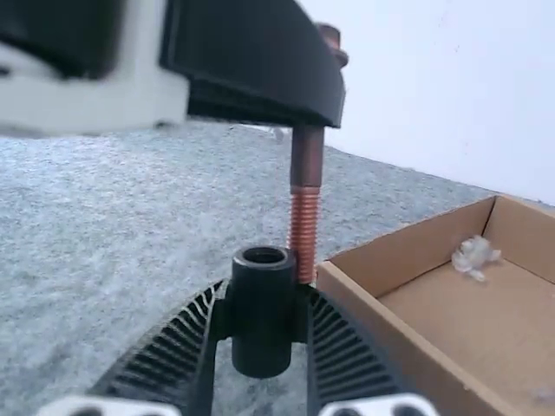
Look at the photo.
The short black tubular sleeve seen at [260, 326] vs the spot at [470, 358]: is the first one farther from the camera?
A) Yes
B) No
B
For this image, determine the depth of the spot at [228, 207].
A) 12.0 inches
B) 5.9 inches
A
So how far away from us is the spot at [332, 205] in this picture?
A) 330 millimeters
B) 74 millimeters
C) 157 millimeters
A
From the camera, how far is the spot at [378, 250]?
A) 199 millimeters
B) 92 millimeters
A
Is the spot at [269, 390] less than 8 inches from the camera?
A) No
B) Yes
B
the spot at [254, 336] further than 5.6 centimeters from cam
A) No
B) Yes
B
